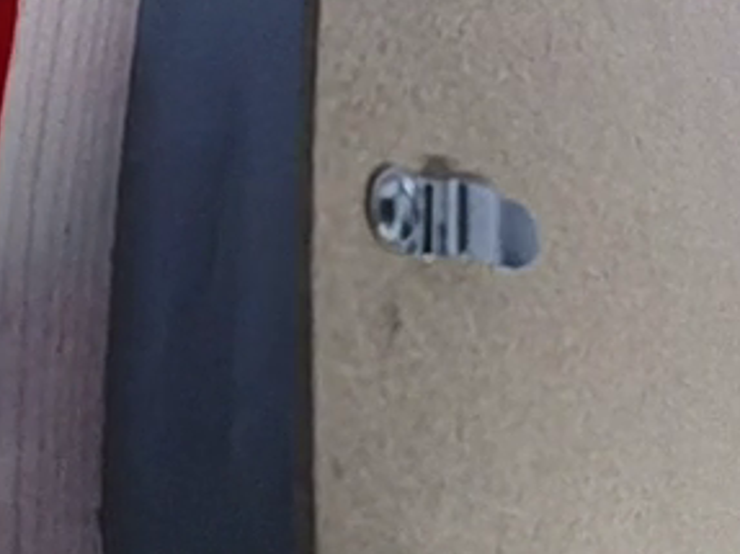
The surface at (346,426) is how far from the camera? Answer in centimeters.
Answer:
7.9
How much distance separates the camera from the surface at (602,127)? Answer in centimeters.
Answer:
13.3
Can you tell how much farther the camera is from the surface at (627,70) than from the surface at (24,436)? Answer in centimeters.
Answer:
4.3
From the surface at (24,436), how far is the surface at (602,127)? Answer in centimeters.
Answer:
9.5
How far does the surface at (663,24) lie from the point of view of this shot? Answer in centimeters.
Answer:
16.4
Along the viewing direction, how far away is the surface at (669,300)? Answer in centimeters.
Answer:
15.4
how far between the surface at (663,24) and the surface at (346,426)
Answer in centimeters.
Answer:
12.1
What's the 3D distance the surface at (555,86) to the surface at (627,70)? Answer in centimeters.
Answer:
3.1
